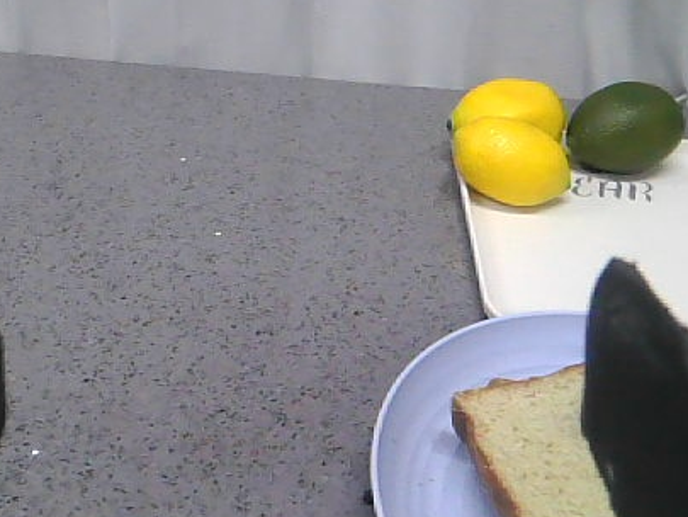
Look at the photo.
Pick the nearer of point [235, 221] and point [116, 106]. Point [235, 221]
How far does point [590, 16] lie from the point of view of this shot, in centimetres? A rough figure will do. Approx. 71 centimeters
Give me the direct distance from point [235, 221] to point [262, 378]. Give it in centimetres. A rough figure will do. Approx. 14 centimeters
